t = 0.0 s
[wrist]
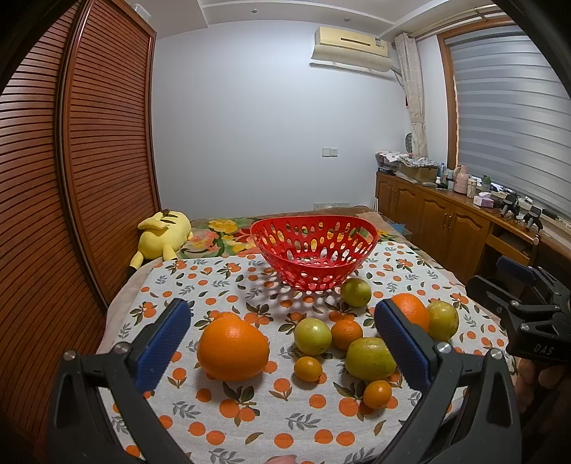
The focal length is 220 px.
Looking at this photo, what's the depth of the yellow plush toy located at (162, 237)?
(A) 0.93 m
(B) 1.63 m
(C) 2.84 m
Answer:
A
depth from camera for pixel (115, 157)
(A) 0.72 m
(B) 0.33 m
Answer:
A
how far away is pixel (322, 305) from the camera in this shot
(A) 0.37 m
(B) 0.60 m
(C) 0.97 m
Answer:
A
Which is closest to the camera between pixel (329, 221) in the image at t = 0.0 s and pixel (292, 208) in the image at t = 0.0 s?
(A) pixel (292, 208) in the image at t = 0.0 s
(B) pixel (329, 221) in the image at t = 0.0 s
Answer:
B
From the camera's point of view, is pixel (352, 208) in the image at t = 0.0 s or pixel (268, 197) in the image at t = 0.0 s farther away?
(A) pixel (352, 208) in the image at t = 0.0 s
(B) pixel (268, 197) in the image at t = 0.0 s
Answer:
B
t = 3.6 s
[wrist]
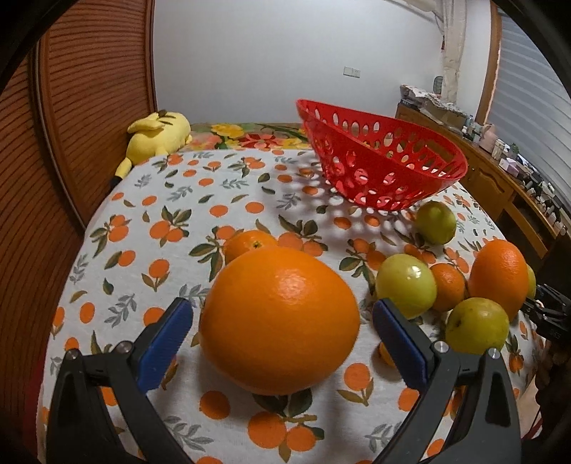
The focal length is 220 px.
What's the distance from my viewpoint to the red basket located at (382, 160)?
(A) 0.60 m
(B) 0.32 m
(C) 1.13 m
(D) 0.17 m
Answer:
D
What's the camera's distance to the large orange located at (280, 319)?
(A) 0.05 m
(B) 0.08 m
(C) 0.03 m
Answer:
B
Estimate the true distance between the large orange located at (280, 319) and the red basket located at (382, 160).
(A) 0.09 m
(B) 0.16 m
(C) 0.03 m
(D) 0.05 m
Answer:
B
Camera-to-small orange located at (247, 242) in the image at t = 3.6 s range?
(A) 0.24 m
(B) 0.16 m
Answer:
B
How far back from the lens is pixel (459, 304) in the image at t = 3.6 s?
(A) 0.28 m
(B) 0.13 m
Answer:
B
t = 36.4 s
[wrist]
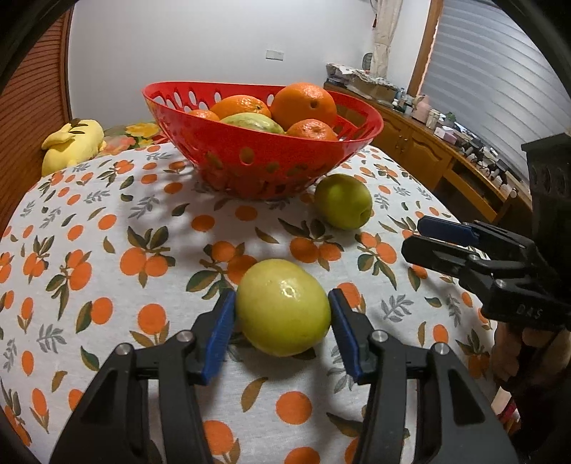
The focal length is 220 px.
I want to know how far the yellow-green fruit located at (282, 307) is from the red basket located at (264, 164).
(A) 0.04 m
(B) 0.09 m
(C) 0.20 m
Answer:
B
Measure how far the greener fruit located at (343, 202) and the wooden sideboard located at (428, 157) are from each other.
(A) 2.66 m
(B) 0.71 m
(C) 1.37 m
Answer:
C
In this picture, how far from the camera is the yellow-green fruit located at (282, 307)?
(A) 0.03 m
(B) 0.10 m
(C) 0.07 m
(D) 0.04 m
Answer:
B
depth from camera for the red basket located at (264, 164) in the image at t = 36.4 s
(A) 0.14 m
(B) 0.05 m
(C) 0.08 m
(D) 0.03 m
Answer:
A
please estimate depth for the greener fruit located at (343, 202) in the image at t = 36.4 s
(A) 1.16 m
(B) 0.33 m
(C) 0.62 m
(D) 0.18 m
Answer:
D
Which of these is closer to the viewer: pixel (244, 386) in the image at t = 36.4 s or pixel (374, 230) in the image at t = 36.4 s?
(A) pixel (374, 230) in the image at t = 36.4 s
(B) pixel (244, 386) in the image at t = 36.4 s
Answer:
B
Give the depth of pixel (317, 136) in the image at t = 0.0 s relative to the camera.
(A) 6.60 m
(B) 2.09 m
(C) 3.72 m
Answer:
B
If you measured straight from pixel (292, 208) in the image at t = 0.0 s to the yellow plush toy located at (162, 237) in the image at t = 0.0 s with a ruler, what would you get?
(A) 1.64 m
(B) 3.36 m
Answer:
A
